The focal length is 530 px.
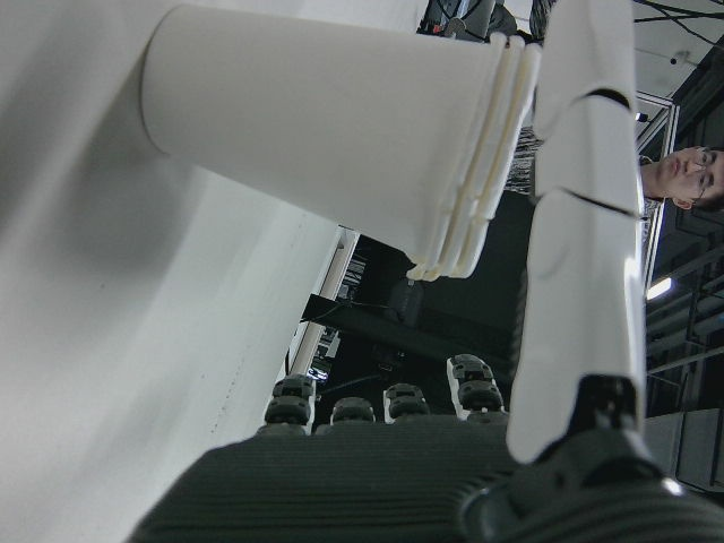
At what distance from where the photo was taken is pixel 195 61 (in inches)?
6.29

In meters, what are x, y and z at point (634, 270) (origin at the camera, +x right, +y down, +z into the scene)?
(0.039, -0.001, 0.076)

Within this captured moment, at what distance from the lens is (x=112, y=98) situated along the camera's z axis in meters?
0.157

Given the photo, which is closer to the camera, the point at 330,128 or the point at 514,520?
the point at 514,520

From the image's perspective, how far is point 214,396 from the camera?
1.108 feet

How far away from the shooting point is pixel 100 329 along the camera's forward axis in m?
0.188

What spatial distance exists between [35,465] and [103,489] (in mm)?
61

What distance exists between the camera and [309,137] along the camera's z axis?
15.5 cm

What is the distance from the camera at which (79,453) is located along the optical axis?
0.200m

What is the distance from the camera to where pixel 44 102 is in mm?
132

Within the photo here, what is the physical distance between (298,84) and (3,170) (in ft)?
0.259

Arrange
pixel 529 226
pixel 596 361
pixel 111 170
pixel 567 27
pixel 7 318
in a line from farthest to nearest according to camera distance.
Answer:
pixel 529 226 > pixel 111 170 > pixel 7 318 > pixel 567 27 > pixel 596 361

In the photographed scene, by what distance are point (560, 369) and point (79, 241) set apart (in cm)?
14.7

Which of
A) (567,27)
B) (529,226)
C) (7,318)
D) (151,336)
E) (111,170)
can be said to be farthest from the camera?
(529,226)

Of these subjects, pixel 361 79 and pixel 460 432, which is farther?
pixel 361 79

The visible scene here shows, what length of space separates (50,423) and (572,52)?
0.188 metres

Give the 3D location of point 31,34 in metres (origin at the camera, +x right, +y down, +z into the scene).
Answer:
(-0.078, -0.056, 0.122)

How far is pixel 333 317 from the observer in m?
0.622

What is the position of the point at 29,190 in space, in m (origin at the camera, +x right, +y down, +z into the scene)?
(-0.087, -0.022, 0.137)

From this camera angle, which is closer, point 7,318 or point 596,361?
point 596,361

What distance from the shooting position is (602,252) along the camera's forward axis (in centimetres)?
7.5

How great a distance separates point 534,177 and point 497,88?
0.193ft

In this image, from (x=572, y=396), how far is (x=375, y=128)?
9.9 cm
